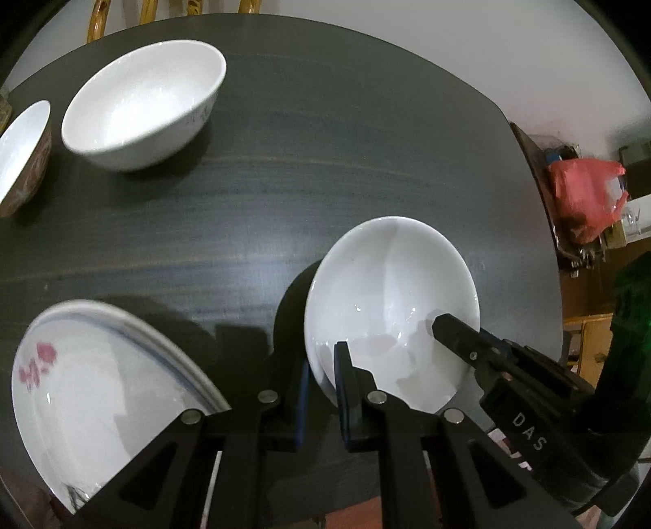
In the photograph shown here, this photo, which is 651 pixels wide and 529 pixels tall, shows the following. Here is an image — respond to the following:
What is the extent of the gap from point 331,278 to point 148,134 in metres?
0.113

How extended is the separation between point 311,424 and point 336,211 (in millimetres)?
133

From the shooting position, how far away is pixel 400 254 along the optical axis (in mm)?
138

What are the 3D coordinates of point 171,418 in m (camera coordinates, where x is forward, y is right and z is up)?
(0.104, -0.085, -0.081)

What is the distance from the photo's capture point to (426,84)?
23.3 cm

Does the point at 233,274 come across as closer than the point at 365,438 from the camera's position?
No

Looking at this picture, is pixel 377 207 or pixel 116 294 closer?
pixel 116 294

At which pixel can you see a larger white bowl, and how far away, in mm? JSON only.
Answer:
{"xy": [143, 106], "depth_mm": 106}

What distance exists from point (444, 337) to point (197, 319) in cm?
14.5

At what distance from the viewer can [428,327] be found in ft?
0.485

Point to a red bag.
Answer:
(586, 195)

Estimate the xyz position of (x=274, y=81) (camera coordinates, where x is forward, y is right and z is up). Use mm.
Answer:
(158, -40, 164)

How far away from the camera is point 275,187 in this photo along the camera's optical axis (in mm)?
144

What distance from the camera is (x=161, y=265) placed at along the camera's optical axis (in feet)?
0.382

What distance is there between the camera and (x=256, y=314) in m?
0.130

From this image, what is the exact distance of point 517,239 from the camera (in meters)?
0.233

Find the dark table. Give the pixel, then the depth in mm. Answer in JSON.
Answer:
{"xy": [285, 183], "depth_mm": 147}

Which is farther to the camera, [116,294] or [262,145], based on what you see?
[262,145]

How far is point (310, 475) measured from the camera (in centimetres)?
12.2

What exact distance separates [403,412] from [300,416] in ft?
0.108

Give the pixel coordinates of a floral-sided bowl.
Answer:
(20, 155)
